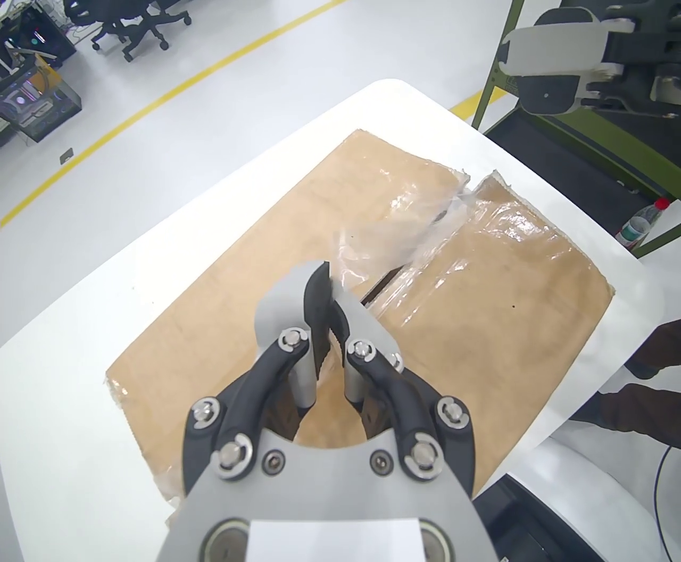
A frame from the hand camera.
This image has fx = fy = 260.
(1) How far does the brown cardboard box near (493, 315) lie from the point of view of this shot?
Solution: 16.2 cm
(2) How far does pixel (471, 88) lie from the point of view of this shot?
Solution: 126.2 cm
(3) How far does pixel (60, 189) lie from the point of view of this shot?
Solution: 146.8 cm
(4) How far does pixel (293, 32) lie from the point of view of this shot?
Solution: 165.9 cm
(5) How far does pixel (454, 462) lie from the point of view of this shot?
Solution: 6.3 cm
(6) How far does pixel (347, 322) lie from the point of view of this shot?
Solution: 10.7 cm
